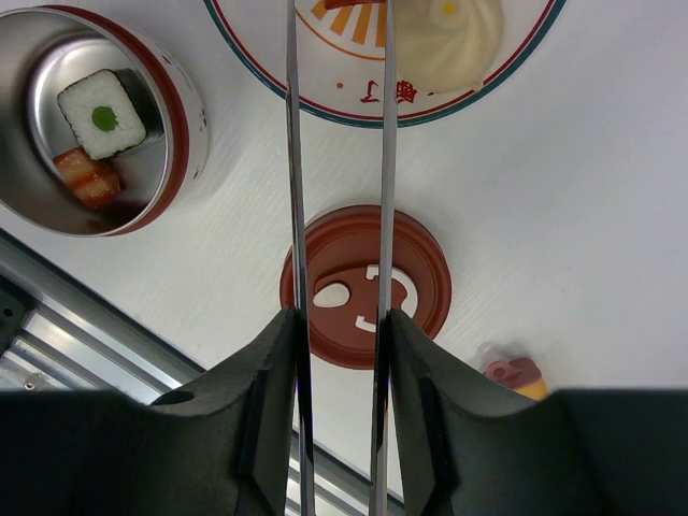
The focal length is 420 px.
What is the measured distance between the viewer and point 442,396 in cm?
7.2

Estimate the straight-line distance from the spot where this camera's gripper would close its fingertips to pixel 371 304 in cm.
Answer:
13.2

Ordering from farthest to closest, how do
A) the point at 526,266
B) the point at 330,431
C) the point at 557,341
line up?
the point at 330,431 > the point at 557,341 > the point at 526,266

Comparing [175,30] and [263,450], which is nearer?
[263,450]

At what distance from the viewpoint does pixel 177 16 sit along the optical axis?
0.238 meters

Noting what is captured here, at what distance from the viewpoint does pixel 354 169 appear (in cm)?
26.7

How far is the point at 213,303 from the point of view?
30.2 cm

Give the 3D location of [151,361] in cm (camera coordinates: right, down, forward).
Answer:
(-15.2, 7.6, 32.1)

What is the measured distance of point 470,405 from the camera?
6.5 cm

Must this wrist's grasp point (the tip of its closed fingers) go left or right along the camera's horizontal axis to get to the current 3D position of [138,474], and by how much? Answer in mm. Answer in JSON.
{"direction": "left", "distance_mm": 19}

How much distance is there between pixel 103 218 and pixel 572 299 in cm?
31.3

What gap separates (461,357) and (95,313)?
10.82 inches

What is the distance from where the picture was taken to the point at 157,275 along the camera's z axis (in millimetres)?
296

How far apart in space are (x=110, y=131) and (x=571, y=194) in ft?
0.921

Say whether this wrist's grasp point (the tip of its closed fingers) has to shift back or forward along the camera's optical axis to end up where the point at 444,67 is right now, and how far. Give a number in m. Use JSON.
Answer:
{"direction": "forward", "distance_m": 0.058}

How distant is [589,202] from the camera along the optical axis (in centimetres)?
27.1

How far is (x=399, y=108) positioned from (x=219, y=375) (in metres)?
0.195

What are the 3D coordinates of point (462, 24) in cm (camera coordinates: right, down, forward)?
(5.4, -11.2, 19.6)

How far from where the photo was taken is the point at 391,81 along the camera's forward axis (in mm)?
230

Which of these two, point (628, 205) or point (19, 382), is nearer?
point (628, 205)

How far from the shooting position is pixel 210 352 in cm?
31.7

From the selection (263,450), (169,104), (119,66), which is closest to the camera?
(263,450)

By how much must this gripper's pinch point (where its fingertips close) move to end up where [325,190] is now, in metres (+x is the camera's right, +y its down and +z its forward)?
(-0.013, -0.066, 0.123)

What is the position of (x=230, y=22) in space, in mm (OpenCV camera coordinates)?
(-63, -128, 222)

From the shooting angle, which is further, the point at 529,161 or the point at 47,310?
the point at 47,310

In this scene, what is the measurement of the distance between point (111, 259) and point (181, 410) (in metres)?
0.272

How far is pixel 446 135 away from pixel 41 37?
0.229 metres
